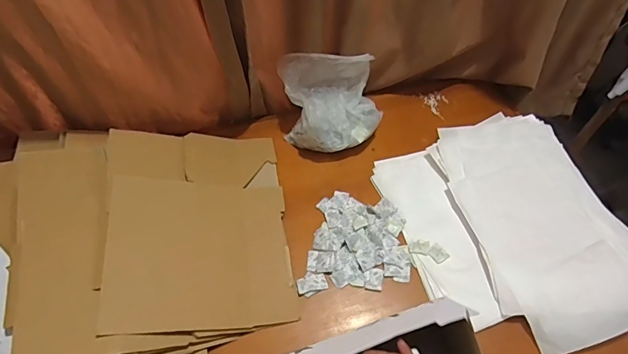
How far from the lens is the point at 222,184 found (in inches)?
32.18

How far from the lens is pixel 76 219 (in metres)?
0.692

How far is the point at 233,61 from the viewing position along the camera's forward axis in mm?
775

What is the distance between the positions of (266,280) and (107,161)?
0.362 m

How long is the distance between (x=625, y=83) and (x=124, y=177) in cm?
114.3

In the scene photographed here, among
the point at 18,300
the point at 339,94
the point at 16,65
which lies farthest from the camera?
the point at 339,94

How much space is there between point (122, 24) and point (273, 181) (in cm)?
38.6

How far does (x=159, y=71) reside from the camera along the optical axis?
76.3cm

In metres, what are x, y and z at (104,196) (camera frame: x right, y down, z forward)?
(-0.362, 0.034, 0.717)

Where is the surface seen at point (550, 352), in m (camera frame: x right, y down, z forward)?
(0.380, 0.281, 0.668)

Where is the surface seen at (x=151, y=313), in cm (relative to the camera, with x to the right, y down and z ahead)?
(-25.3, 21.2, 64.7)

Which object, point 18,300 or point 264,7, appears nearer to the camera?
point 18,300

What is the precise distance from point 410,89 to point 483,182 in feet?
1.017

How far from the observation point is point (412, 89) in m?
1.012

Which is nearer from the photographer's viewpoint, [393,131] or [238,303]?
[238,303]

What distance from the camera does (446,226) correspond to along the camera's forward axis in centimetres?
79.4

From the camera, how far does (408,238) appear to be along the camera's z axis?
2.579 feet

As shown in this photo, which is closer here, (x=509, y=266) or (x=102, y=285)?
(x=102, y=285)

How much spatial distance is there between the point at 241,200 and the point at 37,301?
36.0cm

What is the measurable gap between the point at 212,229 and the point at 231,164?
0.484 ft

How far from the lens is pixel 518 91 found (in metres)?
0.949

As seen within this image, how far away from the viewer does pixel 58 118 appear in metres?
0.843

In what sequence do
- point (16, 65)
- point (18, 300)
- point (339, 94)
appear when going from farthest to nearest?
point (339, 94) > point (16, 65) > point (18, 300)
